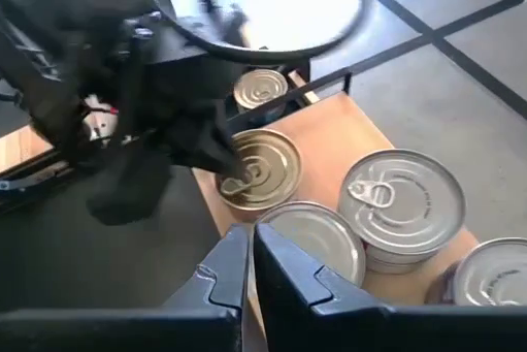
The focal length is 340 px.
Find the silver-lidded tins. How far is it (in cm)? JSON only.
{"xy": [401, 201], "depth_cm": 25.2}
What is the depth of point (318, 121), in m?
0.387
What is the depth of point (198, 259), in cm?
49.0
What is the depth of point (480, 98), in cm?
156.6
